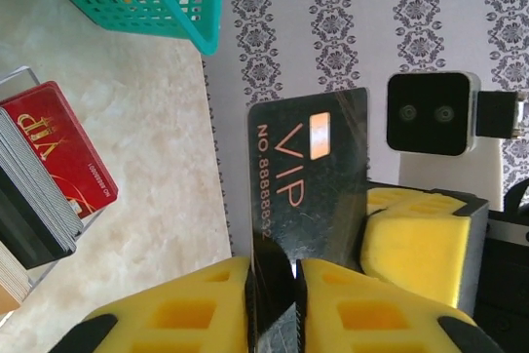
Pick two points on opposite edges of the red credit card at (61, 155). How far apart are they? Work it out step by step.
True size ≈ 8.5 cm
Endpoints: (23, 92), (94, 211)
Size in pixels = √((94 - 23)² + (211 - 92)²) = 139 px
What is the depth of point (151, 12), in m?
0.316
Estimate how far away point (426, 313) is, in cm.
6.4
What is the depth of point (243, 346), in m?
0.070
